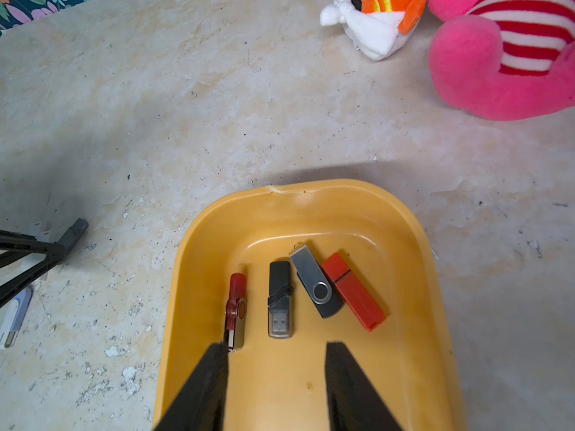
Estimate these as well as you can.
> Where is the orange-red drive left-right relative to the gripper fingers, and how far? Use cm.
7.0 right
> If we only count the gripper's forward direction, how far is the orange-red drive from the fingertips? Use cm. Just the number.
8.4
